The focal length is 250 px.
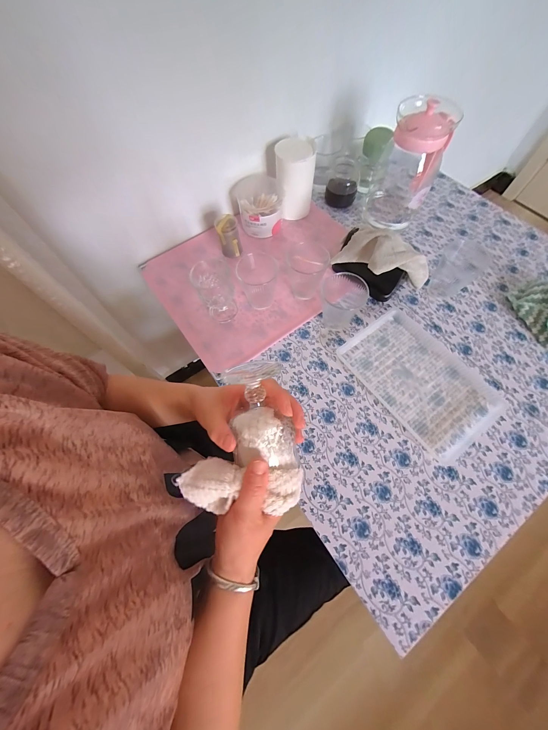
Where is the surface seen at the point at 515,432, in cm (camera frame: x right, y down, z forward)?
(39.0, 10.9, 40.6)

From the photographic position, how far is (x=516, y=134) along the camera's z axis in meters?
1.210

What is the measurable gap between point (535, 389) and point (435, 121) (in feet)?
1.595

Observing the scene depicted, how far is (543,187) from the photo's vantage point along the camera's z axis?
1.346 metres

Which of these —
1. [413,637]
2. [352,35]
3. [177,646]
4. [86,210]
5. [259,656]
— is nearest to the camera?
[177,646]

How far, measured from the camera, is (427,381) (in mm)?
443

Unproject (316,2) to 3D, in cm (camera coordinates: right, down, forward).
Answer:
(6.5, -54.9, 38.2)

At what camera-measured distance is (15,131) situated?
32.5cm

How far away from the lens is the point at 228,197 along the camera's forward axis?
1.876 ft

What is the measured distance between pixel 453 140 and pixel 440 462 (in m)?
1.513

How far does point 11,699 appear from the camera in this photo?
111 millimetres

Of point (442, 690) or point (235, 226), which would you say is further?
point (442, 690)

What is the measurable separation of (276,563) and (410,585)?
0.685ft

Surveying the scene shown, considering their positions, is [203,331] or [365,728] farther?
[365,728]

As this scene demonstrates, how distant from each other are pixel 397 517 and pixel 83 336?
22.81 inches

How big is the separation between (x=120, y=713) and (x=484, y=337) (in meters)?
0.637

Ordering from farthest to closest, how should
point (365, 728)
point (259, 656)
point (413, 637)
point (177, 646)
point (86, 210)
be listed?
point (365, 728), point (86, 210), point (259, 656), point (413, 637), point (177, 646)

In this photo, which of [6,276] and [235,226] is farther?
[235,226]

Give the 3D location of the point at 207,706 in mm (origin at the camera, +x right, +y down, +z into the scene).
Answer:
(-55, 279, 206)

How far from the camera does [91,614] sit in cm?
15.3

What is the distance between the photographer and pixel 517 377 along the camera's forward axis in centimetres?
44.3

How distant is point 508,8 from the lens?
0.769m

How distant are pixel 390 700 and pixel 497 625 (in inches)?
15.05
